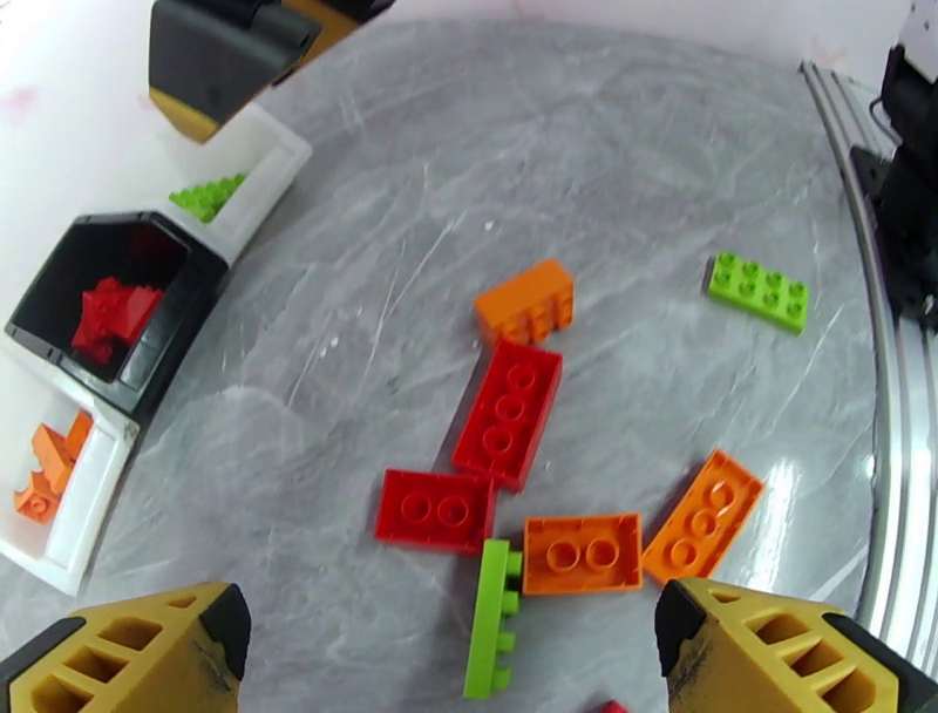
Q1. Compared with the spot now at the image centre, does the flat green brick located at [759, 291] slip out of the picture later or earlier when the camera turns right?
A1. later

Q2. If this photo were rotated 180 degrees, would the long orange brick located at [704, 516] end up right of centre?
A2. no

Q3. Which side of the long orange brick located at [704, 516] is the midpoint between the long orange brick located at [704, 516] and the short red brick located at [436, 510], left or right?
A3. left

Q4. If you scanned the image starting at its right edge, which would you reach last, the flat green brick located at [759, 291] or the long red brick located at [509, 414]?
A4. the long red brick

